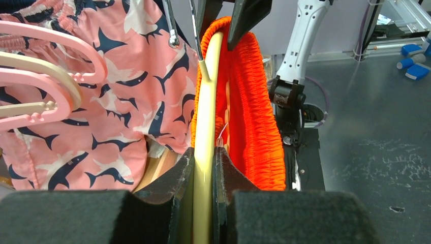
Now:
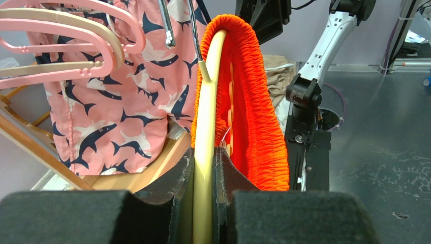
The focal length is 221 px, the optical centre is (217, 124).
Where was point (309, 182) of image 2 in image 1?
[305, 186]
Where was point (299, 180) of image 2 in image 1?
[293, 185]
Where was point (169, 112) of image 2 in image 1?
[146, 133]
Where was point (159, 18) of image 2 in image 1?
[119, 33]
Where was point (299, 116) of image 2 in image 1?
[283, 115]
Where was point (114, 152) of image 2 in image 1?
[90, 183]
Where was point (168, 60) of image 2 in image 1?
[137, 78]
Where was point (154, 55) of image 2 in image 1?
[119, 75]
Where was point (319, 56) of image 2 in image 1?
[295, 53]
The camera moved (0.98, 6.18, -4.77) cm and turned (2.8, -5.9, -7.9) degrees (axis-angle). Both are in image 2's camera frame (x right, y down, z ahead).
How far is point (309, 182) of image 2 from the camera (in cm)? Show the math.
Match in image 1: (305, 186)
Lens distortion: small
Corrected for the turn = (305, 186) rotated by (-2.8, 5.9, 7.9) degrees = (323, 215)
Parallax in y = 215 - 182 = 33 px
Pixels from centre = 215 - 124 = 91 px
Depth = (focal length * move down - pixels from centre * move ahead) / parallax = (221 * 6.18 - 91 * (-4.77)) / 33 = (1365.78 - (-434.07)) / 33 = 1799.85 / 33 = 54.5 cm
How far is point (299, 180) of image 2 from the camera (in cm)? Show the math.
Match in image 1: (293, 185)
Lens distortion: small
Corrected for the turn = (293, 185) rotated by (-2.8, 5.9, 7.9) degrees = (310, 212)
Parallax in y = 212 - 180 = 32 px
Pixels from centre = 212 - 124 = 88 px
Depth = (focal length * move down - pixels from centre * move ahead) / parallax = (221 * 6.18 - 88 * (-4.77)) / 32 = (1365.78 - (-419.76)) / 32 = 1785.54 / 32 = 55.8 cm
